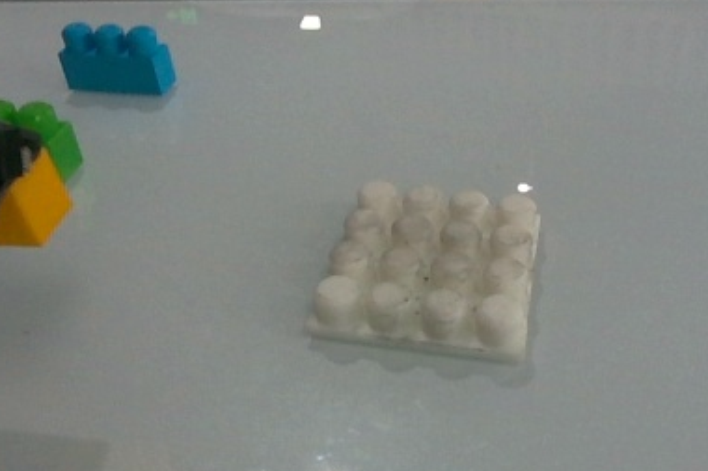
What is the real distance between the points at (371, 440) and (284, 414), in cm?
5.2
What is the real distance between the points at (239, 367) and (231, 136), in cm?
28.3
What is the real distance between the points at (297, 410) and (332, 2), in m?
0.70
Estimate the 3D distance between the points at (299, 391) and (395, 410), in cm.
5.6
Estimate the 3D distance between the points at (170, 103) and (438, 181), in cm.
26.6
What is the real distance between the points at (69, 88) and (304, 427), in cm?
42.3
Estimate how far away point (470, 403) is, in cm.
39.5
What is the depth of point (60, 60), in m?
0.66
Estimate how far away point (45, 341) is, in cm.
43.9
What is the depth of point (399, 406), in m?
0.39
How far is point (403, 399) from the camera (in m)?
0.39
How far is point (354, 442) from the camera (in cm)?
37.8
